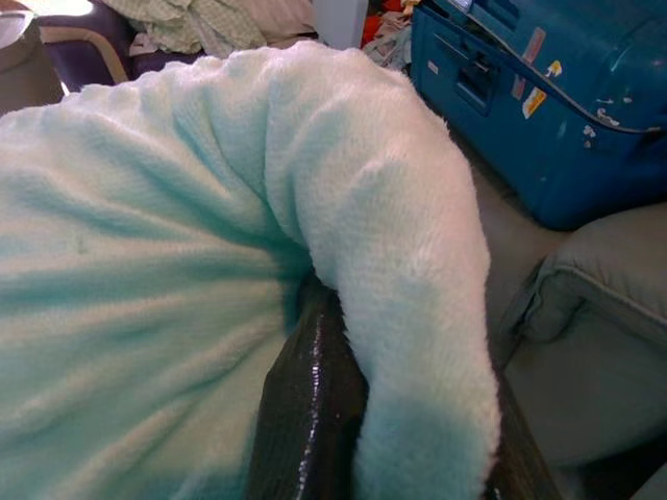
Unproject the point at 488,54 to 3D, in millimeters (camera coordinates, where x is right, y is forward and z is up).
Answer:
(251, 687, 307)

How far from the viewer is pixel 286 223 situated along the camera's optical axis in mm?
93

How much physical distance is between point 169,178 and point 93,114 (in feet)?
0.10

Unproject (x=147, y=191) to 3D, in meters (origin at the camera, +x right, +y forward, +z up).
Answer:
(-0.044, 0.101, 0.013)

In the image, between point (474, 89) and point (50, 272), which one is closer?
point (50, 272)

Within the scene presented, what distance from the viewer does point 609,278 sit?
0.47m

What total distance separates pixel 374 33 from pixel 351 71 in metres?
1.23

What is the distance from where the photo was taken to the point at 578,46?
51.5 cm

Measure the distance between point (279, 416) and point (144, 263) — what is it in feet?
0.16

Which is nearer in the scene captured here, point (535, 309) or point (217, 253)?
point (217, 253)

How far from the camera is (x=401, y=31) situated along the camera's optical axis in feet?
3.54

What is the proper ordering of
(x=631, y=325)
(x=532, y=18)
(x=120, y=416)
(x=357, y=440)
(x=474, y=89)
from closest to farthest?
(x=357, y=440) → (x=120, y=416) → (x=631, y=325) → (x=532, y=18) → (x=474, y=89)

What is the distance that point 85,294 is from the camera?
0.284 ft

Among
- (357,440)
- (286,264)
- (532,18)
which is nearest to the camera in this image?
(357,440)

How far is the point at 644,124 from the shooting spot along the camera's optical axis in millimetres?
479

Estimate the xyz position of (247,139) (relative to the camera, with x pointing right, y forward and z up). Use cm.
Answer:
(-2.0, 9.9, 2.4)

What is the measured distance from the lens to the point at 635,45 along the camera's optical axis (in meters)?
0.47

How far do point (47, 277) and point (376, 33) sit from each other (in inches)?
49.13

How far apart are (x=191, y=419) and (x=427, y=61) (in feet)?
3.13

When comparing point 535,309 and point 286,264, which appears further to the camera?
point 535,309

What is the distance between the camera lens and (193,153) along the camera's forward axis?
0.10 meters

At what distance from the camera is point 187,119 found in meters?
0.11

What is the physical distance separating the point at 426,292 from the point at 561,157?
59.7 centimetres
